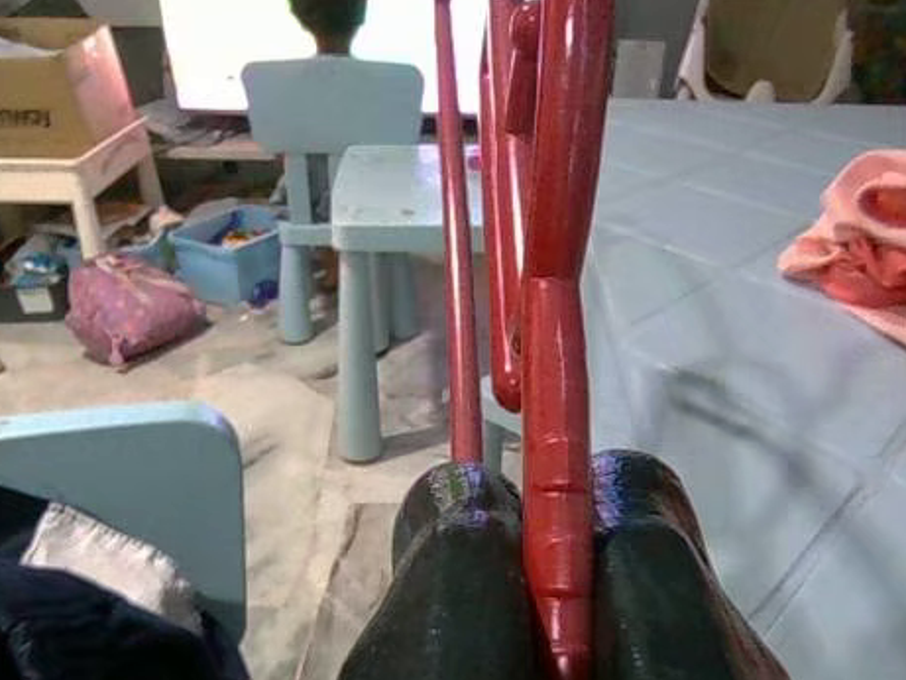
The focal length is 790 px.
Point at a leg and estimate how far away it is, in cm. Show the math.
Position in the image: (358, 366)
Edge pixels: (347, 252), (361, 460)
Size in the image = sqrt((361 - 347)**2 + (460 - 252)**2) = 208 px
Actual size ~ 36.8 cm
Distance = focal length * actual size / size in the image = 790 * 36.8 / 208 = 139.8 cm
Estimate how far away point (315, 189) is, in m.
1.640
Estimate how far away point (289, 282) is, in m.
1.715
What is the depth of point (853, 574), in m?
0.202
